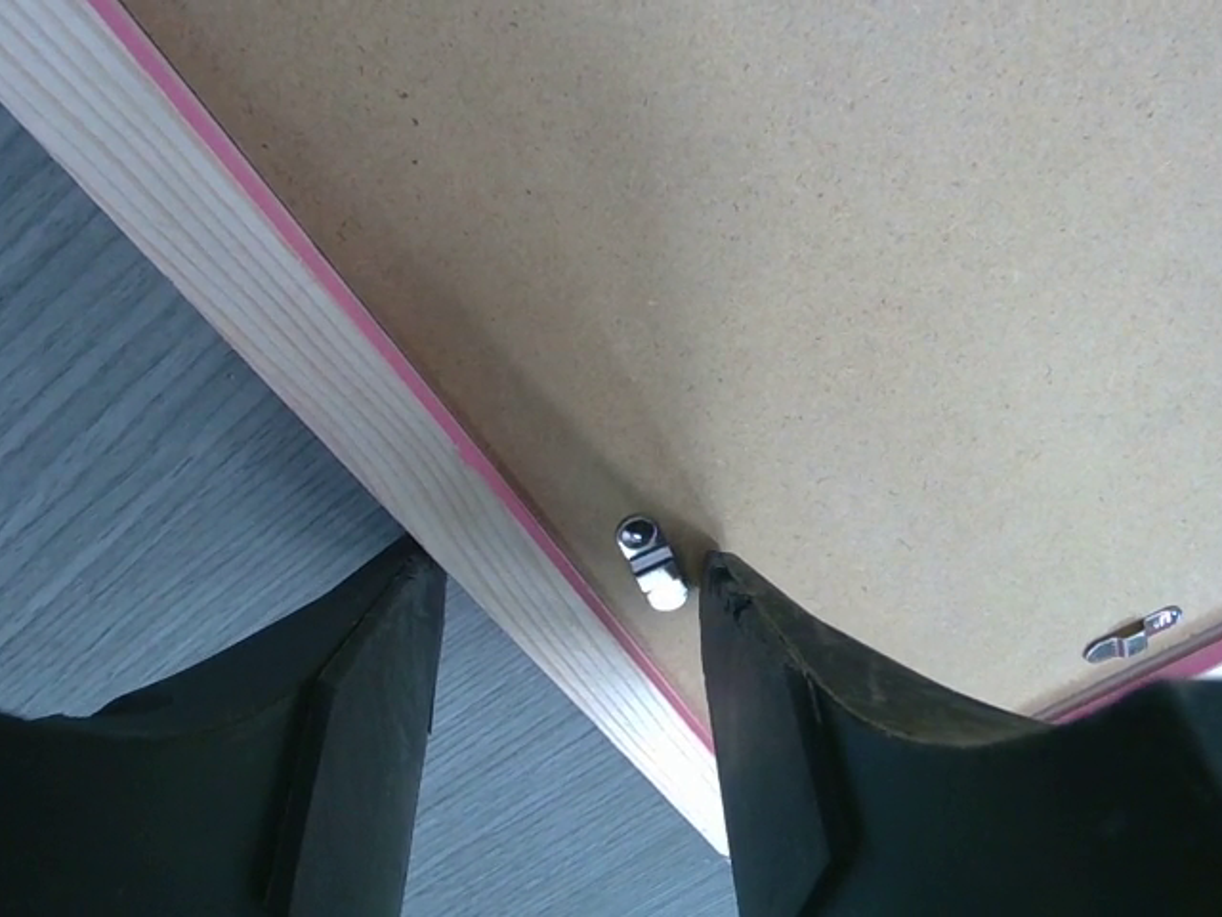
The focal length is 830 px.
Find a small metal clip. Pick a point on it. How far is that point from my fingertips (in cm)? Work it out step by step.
Where the fingertips would meet: pixel (570, 562), depth ≈ 14.9 cm
Small metal clip: pixel (1125, 640), depth ≈ 20.3 cm
Forward = object depth - fingertip depth = 20.3 - 14.9 = 5.4 cm
Right of the fingertips ≈ 13.6 cm
Down from the fingertips ≈ 2.7 cm
Straight-line distance = √(forward² + right² + down²) = √(5.4² + 13.6² + 2.7²) = 14.9 cm
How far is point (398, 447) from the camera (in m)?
0.123
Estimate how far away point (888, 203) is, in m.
0.125
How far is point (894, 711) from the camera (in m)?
0.074
